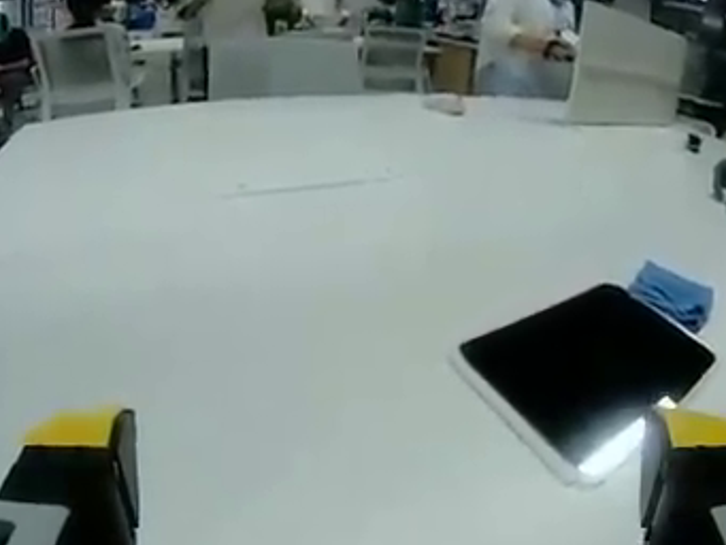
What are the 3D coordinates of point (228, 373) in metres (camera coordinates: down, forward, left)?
(0.083, 0.352, 0.109)

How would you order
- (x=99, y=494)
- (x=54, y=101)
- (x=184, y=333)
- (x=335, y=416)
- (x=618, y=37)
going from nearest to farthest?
1. (x=99, y=494)
2. (x=335, y=416)
3. (x=184, y=333)
4. (x=618, y=37)
5. (x=54, y=101)

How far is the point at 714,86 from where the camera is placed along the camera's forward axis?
155.9 centimetres

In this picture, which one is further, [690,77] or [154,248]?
[690,77]

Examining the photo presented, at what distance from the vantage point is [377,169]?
77.1cm

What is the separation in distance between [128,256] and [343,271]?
0.264m

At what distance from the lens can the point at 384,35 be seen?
296.5 cm

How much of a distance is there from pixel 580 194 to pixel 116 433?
0.779 metres

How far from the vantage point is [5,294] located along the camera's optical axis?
413 millimetres

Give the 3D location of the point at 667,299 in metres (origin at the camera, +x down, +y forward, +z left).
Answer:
(0.037, 0.432, -0.347)

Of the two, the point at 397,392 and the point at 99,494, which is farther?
the point at 397,392

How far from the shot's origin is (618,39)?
3.490ft

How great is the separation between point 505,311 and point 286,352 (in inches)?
8.43

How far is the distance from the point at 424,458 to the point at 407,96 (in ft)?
4.379

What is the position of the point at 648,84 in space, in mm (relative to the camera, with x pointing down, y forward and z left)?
(-633, 1230, -984)

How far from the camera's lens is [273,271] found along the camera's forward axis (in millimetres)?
485

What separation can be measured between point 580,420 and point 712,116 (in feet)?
7.240

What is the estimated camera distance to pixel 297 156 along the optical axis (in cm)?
82.9

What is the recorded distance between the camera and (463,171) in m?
0.789

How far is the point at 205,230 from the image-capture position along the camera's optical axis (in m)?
0.559

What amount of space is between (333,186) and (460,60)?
13.963 feet

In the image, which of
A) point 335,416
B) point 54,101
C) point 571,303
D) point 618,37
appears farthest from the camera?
point 54,101

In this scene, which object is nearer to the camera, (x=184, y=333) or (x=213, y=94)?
(x=184, y=333)
